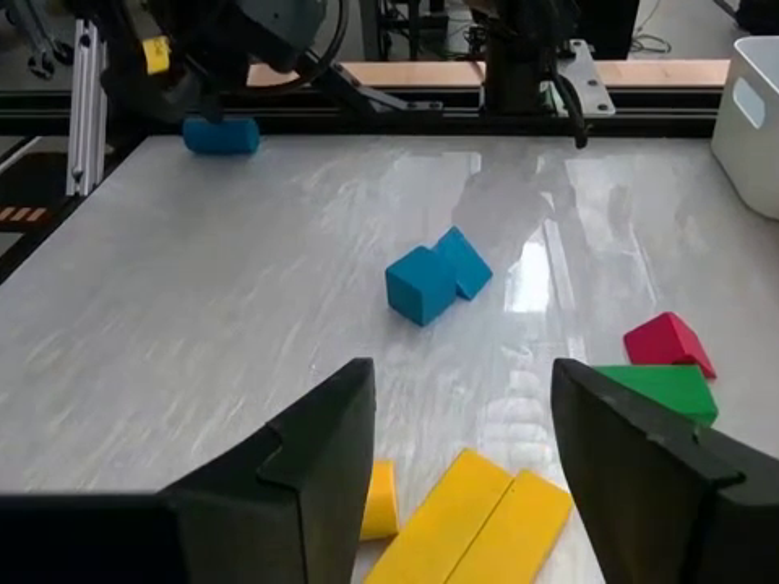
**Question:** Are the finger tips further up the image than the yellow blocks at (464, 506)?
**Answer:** yes

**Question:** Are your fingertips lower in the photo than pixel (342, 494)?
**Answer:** no

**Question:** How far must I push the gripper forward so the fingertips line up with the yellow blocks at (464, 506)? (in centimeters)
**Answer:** 7.4 cm

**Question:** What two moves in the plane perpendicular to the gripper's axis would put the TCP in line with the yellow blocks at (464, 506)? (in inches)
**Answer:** right 0.5 in, then down 4.0 in

